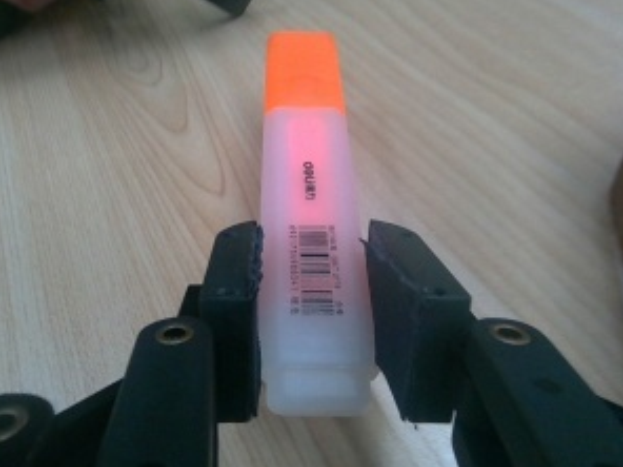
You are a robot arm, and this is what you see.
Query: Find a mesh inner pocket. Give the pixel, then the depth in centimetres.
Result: not in frame
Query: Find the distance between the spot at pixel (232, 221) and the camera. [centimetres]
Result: 15.7
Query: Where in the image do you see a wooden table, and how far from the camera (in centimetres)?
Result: (91, 192), 16.8 cm
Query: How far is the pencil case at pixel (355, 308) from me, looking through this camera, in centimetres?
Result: pencil case not found
